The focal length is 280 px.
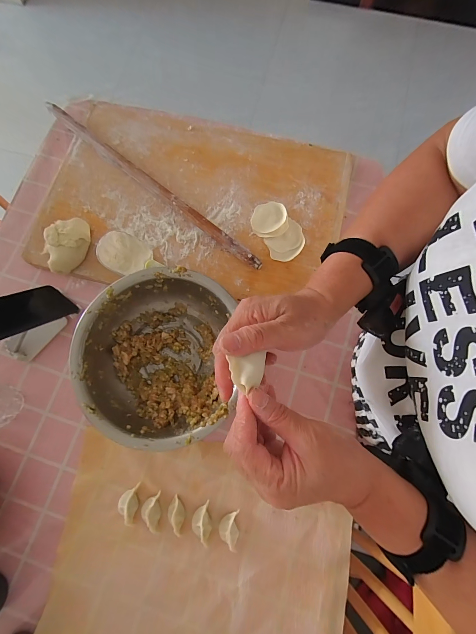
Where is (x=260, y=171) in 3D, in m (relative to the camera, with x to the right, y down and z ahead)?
(0.047, -0.305, 0.597)

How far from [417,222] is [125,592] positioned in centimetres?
65.3

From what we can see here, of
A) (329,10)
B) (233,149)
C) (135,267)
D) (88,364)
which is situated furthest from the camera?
(329,10)

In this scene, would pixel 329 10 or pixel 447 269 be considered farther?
pixel 329 10

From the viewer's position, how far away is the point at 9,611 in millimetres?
449

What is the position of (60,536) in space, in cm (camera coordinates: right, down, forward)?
(-28.7, 35.7, 46.1)

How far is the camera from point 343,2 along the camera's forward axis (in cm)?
176.1

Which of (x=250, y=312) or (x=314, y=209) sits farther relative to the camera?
(x=314, y=209)

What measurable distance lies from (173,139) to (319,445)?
66.6cm

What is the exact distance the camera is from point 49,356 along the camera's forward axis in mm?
533

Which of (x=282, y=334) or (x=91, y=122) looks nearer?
(x=282, y=334)

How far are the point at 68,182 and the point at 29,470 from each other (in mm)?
551

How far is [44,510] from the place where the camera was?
18.48 inches

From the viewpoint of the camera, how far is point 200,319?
0.540m

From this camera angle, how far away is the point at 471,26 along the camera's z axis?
1.741 meters

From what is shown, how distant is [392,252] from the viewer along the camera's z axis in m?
0.283

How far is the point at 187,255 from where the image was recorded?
1.810 feet

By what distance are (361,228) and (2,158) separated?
6.126 feet

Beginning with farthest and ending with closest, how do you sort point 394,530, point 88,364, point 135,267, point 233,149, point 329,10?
point 329,10, point 233,149, point 135,267, point 88,364, point 394,530

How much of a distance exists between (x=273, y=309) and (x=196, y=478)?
1.220 ft

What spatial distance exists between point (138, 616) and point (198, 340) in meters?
0.432

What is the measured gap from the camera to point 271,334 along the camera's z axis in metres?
0.237

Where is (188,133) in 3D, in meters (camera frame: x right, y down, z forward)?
(-0.107, -0.401, 0.621)
